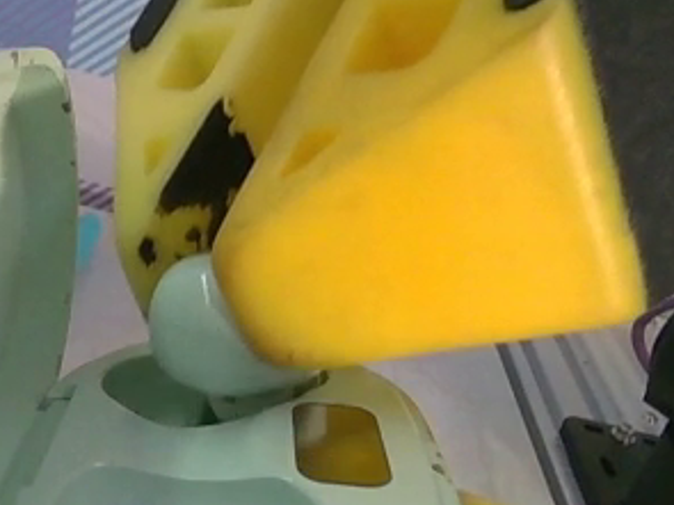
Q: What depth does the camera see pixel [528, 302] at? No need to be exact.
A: around 8 centimeters
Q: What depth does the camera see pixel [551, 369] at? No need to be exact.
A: around 62 centimeters
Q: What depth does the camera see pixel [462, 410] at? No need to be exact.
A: around 54 centimeters
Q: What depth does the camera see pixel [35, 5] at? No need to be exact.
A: around 65 centimeters
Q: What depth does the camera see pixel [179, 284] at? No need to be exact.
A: around 9 centimeters
